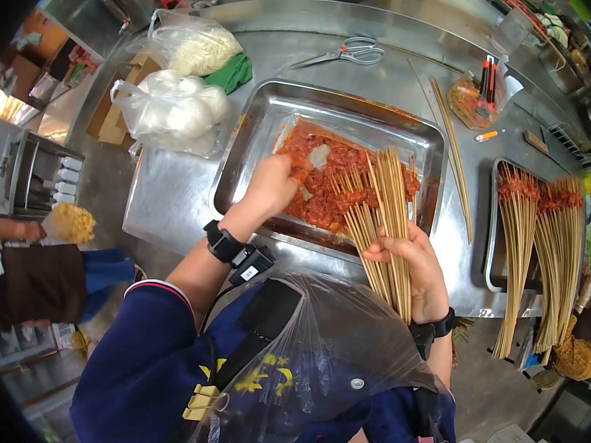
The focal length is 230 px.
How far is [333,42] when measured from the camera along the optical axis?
41.2cm

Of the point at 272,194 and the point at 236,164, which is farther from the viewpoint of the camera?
the point at 236,164

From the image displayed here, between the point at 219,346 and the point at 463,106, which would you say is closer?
the point at 219,346

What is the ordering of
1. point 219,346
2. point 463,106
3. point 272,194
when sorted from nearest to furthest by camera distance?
point 219,346 < point 272,194 < point 463,106

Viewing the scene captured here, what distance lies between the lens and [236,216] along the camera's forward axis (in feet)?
0.945

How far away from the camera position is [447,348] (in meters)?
0.249

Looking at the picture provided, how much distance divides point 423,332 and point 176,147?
50.2 centimetres

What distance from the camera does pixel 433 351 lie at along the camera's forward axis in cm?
24.6

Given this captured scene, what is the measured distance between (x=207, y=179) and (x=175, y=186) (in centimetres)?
7.9

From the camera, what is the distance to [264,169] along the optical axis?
305 millimetres

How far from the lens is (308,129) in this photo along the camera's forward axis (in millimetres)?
392

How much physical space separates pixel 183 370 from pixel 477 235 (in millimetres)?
531

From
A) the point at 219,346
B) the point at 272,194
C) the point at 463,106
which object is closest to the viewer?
the point at 219,346

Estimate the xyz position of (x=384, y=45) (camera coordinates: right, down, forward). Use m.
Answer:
(0.214, -0.438, 0.408)

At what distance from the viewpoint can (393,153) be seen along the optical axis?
25.1 centimetres

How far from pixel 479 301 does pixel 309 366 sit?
43.1cm

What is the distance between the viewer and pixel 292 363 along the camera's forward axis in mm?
156

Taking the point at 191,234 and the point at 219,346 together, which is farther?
the point at 191,234

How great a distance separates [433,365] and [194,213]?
0.505 meters

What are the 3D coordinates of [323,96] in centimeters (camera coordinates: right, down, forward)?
(5.3, -24.8, 40.0)

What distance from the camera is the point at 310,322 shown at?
7.62 inches

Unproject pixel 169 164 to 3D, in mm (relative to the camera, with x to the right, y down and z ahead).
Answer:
(-283, -126, 442)

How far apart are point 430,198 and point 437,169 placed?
0.192 feet
